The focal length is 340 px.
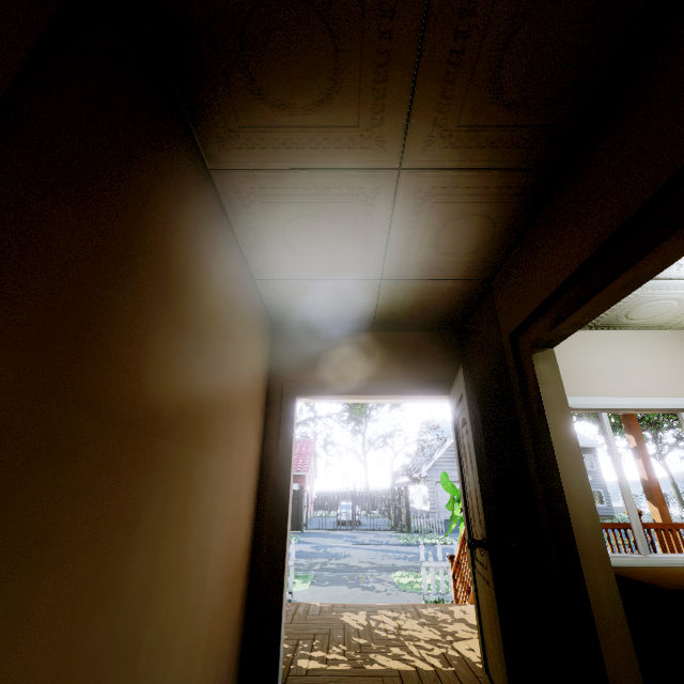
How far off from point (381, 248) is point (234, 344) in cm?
118

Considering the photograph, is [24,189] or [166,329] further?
[166,329]

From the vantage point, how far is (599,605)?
5.34ft

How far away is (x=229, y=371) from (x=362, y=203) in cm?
129

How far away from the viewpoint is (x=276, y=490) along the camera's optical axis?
289 cm

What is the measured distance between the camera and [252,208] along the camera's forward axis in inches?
79.8

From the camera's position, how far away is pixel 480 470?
6.88ft

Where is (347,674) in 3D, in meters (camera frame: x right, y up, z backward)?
(0.04, -2.55, -2.62)

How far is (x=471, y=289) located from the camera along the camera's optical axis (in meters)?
2.80

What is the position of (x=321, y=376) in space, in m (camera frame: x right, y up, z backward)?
(-0.20, -0.34, -3.31)

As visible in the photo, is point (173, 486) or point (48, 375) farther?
point (173, 486)

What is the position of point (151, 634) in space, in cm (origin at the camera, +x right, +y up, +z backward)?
(-71, -109, -127)

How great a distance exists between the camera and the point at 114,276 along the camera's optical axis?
107 cm

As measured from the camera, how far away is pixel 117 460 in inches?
42.4

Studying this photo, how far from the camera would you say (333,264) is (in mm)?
2514

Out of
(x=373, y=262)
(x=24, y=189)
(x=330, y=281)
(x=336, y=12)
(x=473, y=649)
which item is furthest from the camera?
(x=473, y=649)

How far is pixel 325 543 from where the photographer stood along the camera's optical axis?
57.2ft

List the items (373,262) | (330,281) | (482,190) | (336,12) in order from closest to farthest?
(336,12) < (482,190) < (373,262) < (330,281)

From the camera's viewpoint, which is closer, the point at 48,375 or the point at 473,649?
the point at 48,375

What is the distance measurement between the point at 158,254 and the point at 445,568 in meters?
13.8

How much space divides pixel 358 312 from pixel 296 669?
2.94 meters

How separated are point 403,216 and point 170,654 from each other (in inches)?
95.0

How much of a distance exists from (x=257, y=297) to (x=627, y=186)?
2.34 metres
